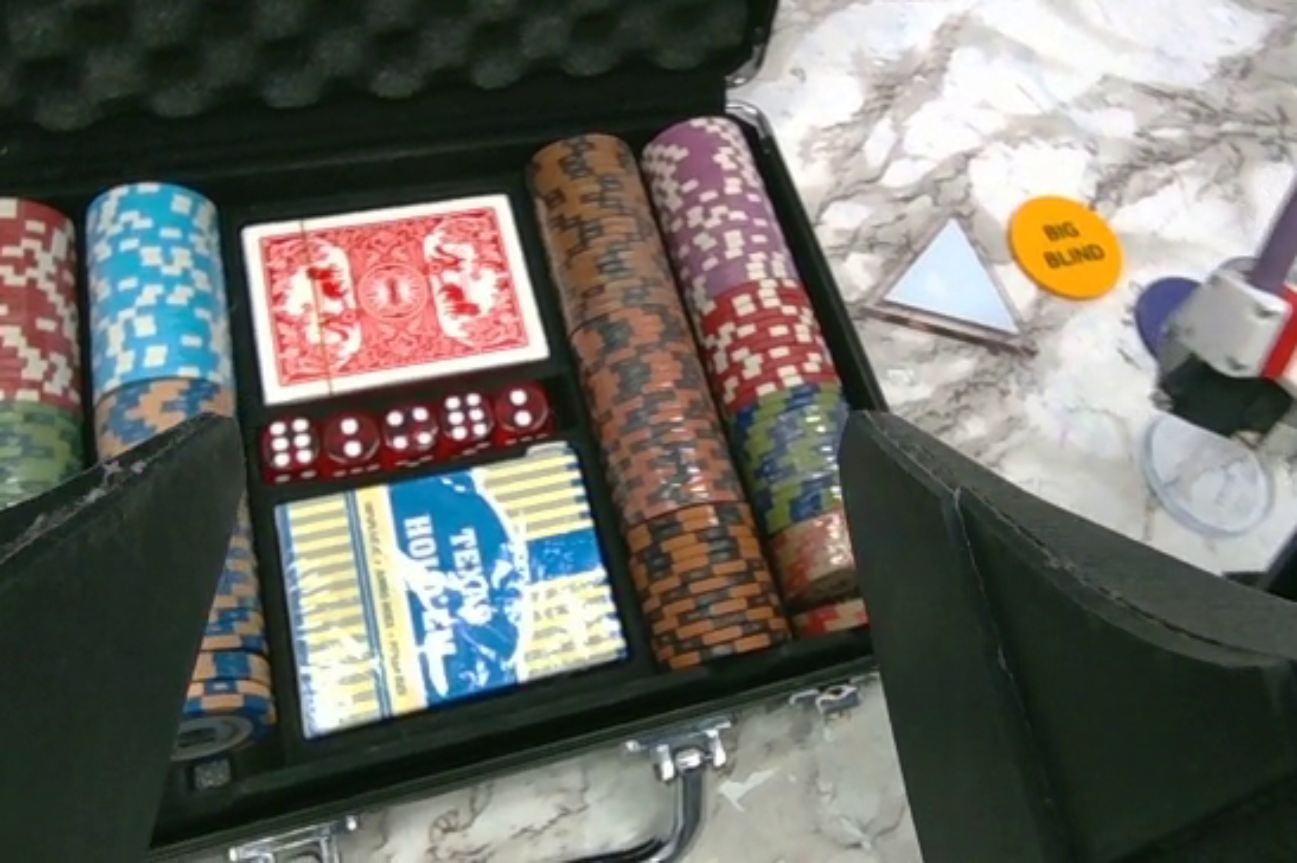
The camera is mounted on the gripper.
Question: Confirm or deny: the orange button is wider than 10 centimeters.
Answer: No.

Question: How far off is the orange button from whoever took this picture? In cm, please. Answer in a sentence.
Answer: Judging by eye, the orange button is 43 centimeters from the camera.

